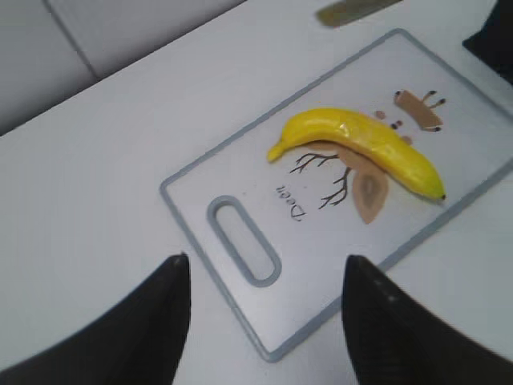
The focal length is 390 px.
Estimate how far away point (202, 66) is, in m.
0.530
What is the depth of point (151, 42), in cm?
56.3
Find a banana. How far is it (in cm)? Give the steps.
Location: (349, 128)
Endpoints: (283, 130), (431, 164)
Size in pixels = sqrt((431 - 283)^2 + (164 - 130)^2) = 152 px
Actual size: about 15.6 cm
Distance = focal length * actual size / size in pixels = 390 * 15.6 / 152 = 40.0 cm
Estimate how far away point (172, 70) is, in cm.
53.3
